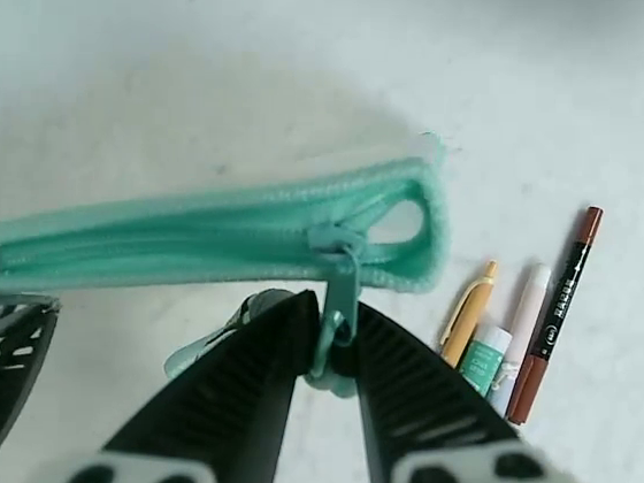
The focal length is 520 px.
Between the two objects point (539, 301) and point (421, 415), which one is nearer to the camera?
point (421, 415)

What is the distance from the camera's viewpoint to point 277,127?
31.1 centimetres

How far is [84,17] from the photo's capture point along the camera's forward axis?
0.312 metres

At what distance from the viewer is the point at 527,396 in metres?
0.303

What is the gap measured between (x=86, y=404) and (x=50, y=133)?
0.508 feet

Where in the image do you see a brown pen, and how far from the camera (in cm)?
(558, 306), 31.0 cm

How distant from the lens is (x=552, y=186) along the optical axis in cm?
31.8

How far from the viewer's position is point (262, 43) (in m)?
0.315

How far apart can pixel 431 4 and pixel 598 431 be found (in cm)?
28.1

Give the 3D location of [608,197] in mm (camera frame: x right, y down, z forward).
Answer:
(180, -28, 318)

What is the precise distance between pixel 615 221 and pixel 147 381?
0.974 ft

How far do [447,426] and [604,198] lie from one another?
0.284 m

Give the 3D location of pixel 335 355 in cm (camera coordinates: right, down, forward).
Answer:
(0.3, 2.9, 13.1)

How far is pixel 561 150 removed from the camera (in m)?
0.319

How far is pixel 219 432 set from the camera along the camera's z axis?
0.089 metres

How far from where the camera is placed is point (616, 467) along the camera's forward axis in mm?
307

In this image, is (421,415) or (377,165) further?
(377,165)
